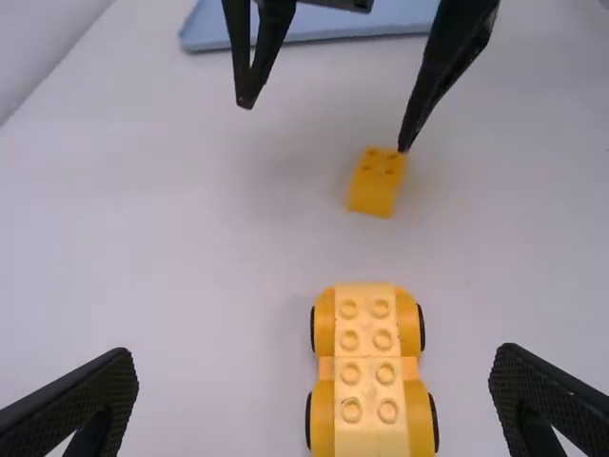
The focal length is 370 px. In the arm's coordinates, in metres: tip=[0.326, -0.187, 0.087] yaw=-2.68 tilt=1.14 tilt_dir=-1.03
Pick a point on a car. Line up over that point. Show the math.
Car: pixel (372, 377)
Where the gripper would land: (350, 431)
Offset right in the image ≈ 0.011 m
Offset up in the image ≈ 0.022 m
Image right, in the arm's axes = (cos(yaw), sin(yaw)) = (cos(-2.68), sin(-2.68)) = (-0.895, -0.445)
Image up, in the arm's axes = (-sin(yaw), cos(yaw)) = (0.445, -0.895)
Move = offset right * image right + offset up * image up = 0.011 * (-0.895, -0.445) + 0.022 * (0.445, -0.895) = (0.000, -0.025) m
Target = tip + move = (0.326, -0.187) + (0.000, -0.025) = (0.326, -0.212) m
Distance to move = sqrt(0.000^2 + (-0.025)^2) = 0.025 m
Lined up to begin with (within 0.02 m)? 0.025 >= 0.02, so no
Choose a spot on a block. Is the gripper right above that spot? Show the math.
Block: pixel (378, 183)
Where the gripper would land: (350, 431)
Offset right in the image ≈ 0.029 m
Offset up in the image ≈ 0.157 m
Image right, in the arm's axes = (cos(yaw), sin(yaw)) = (cos(-2.68), sin(-2.68)) = (-0.895, -0.445)
Image up, in the arm's axes = (-sin(yaw), cos(yaw)) = (0.445, -0.895)
Move = offset right * image right + offset up * image up = 0.029 * (-0.895, -0.445) + 0.157 * (0.445, -0.895) = (0.044, -0.153) m
Target = tip + move = (0.326, -0.187) + (0.044, -0.153) = (0.370, -0.340) m
Distance to move = sqrt(0.044^2 + (-0.153)^2) = 0.159 m
Lined up (within 0.02 m)? 0.159 >= 0.02, so no
